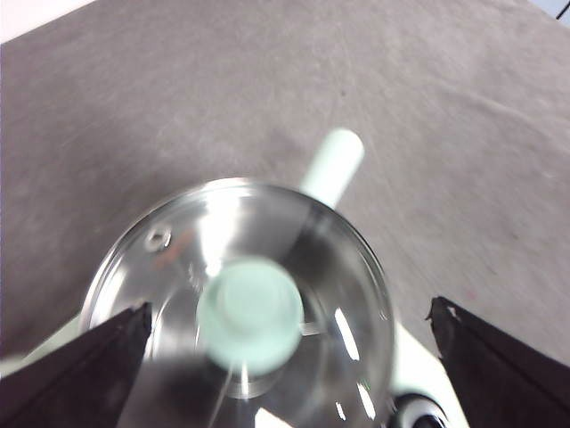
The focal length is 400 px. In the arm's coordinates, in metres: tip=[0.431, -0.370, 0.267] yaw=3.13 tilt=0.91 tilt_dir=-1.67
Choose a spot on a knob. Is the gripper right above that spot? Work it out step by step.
Knob: at (250, 314)
Spot straight below the gripper: (278, 359)
Error right in the image ~ -0.013 m
Error up in the image ~ 0.013 m
Image right, in the arm's axes = (cos(yaw), sin(yaw)) = (cos(3.13), sin(3.13)) = (-1.000, 0.012)
Image up, in the arm's axes = (-sin(yaw), cos(yaw)) = (-0.012, -1.000)
Move = error right * image right + error up * image up = -0.013 * (-1.000, 0.012) + 0.013 * (-0.012, -1.000) = (0.013, -0.013) m
New position = tip + move = (0.431, -0.370) + (0.013, -0.013) = (0.444, -0.383) m
Distance to move = sqrt(0.013**2 + (-0.013)**2) = 0.018 m
Lined up (within 0.02 m)? 0.018 < 0.02, so yes
